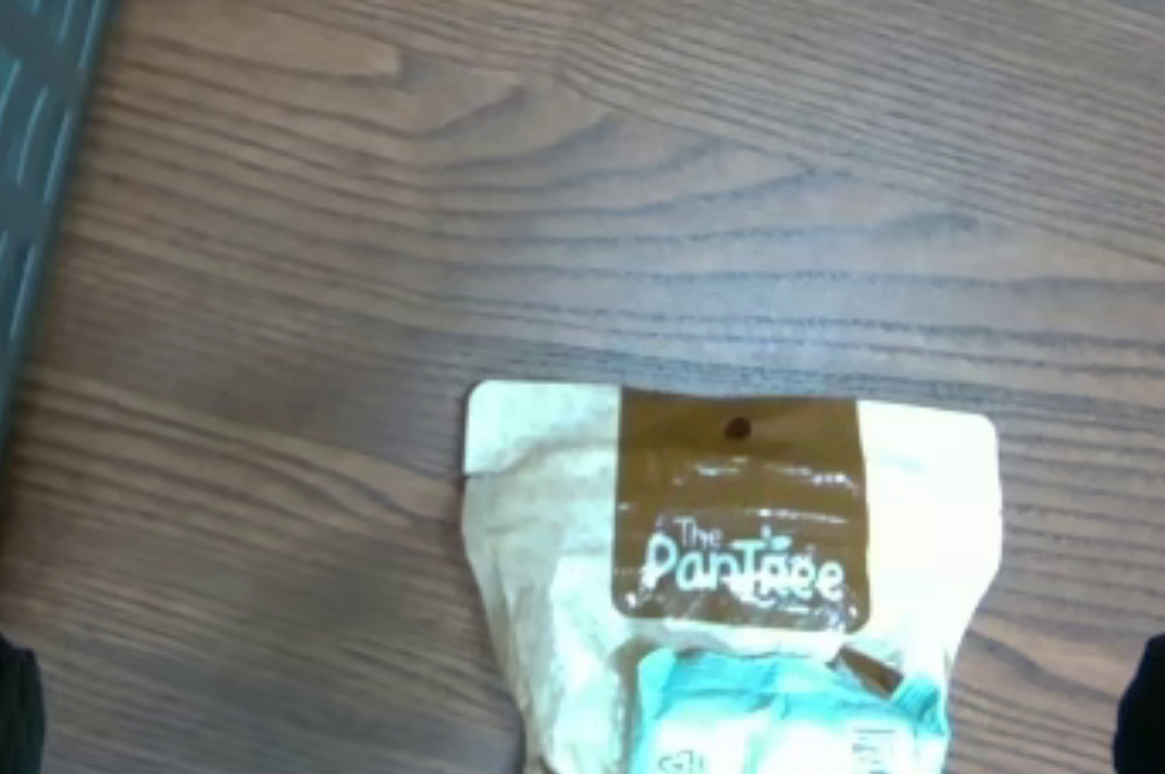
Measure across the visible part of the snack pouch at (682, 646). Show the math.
Physical size: about 12.7 cm
Opposite edges: (497, 646), (956, 646)
Size in the image = 956 - 497 = 459 px
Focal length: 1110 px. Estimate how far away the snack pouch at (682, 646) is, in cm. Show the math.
Distance from the camera = focal length * physical size / size in the image = 1110 * 12.7 / 459 = 30.7 cm
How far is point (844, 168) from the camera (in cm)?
34.7
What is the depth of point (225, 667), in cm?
32.0
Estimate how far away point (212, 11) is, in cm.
34.1
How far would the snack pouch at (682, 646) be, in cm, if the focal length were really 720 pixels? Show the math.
Distance from the camera = focal length * physical size / size in the image = 720 * 12.7 / 459 = 19.9 cm
